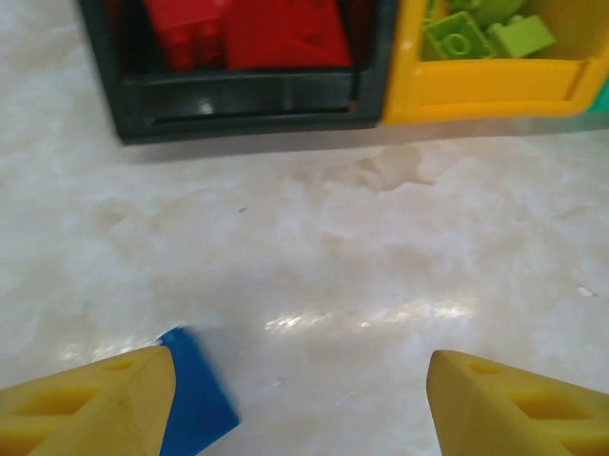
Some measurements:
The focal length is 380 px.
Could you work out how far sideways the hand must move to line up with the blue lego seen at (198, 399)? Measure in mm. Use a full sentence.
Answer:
The arm's lateral step to align the jaws with the blue lego seen at (198, 399) is 44 mm left.
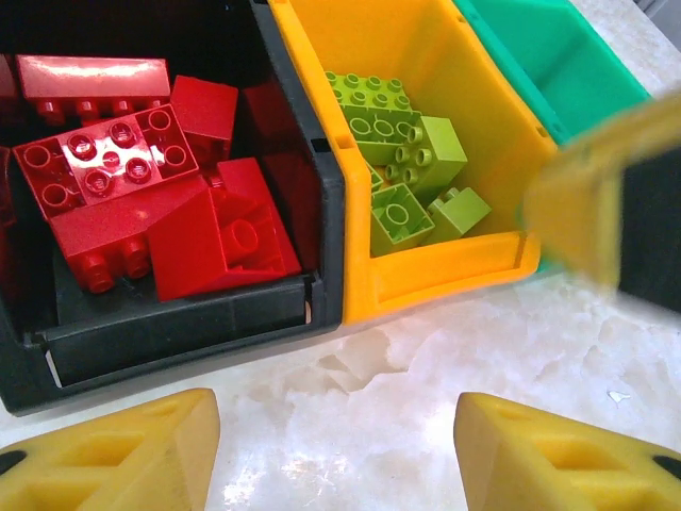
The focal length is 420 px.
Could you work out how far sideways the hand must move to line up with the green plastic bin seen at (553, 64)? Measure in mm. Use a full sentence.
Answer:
The arm's lateral step to align the jaws with the green plastic bin seen at (553, 64) is 164 mm right.
